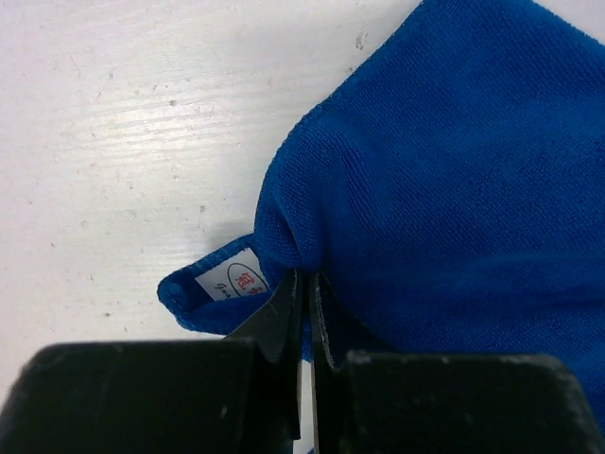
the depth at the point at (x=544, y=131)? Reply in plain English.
Its depth is about 11.8 centimeters.

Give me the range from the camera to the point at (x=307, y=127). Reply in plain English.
Its depth is about 12.5 centimeters.

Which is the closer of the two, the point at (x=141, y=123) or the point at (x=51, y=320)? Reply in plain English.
The point at (x=141, y=123) is nearer the lens.

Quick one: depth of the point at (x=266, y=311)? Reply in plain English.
Roughly 9.8 centimeters from the viewpoint.

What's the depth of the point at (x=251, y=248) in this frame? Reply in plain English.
Somewhere near 14.6 centimeters.

